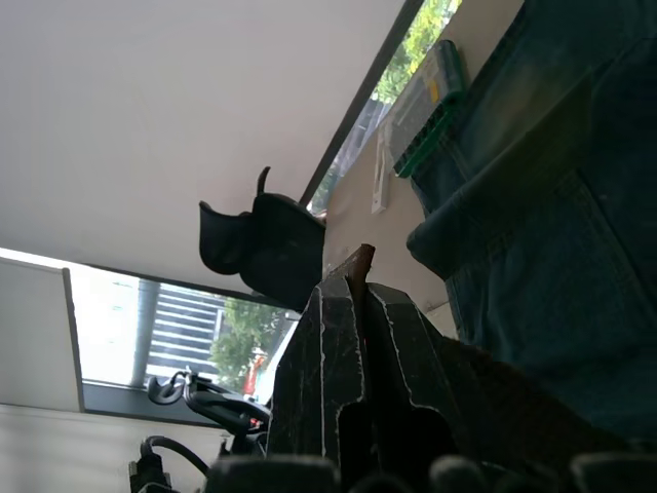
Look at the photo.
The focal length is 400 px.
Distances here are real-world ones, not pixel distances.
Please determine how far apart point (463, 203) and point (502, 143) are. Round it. Roughly 7 cm
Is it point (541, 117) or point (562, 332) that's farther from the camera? Point (541, 117)
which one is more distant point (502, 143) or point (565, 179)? Point (502, 143)
